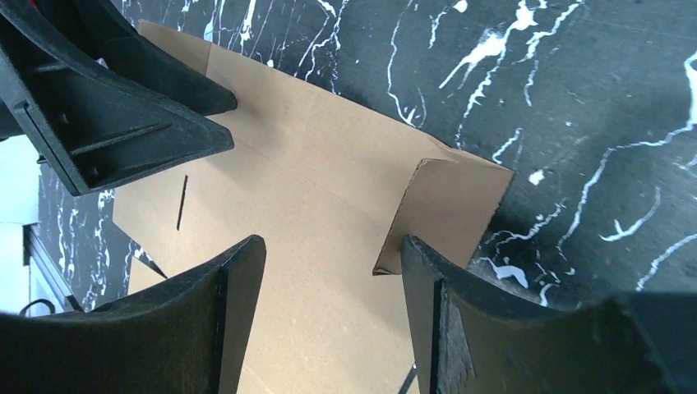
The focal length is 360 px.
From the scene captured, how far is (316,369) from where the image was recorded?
0.255 meters

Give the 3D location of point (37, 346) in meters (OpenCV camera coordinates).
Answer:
(-0.039, 0.018, 0.044)

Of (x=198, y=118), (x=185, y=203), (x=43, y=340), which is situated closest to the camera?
(x=43, y=340)

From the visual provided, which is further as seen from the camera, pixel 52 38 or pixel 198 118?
pixel 198 118

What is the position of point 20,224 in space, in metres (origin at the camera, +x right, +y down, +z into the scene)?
(-0.618, 0.045, 0.662)

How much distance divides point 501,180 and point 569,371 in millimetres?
133

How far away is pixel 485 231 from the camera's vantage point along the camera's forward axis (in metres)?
0.177

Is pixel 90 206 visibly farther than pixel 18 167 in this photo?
No

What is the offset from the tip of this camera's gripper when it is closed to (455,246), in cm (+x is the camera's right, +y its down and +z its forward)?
(5.8, 0.4, 1.9)

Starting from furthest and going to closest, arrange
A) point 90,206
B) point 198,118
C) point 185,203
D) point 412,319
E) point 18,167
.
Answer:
point 18,167
point 90,206
point 185,203
point 198,118
point 412,319

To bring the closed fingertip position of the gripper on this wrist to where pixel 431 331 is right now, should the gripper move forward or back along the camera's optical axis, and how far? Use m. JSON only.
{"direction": "back", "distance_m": 0.051}

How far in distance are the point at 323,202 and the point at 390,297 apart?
2.91 inches

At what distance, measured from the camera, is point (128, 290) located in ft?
1.362

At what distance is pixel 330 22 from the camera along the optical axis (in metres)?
0.218

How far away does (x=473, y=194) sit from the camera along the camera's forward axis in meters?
0.159

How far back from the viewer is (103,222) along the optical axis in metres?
0.458

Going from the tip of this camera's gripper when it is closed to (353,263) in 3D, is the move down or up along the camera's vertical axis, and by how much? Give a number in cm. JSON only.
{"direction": "down", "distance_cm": 2.2}

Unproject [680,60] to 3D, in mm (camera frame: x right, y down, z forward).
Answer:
(121, -52, 129)

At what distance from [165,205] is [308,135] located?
8.01 inches

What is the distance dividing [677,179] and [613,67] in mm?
49

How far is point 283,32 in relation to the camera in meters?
0.241

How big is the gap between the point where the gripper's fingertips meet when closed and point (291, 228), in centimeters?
11.1

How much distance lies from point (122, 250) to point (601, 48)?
1.619ft

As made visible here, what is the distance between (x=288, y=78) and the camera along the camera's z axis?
0.787ft

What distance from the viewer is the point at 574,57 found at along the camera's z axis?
0.148m

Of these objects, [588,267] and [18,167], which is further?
[18,167]

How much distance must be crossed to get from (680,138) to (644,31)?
4.3 cm
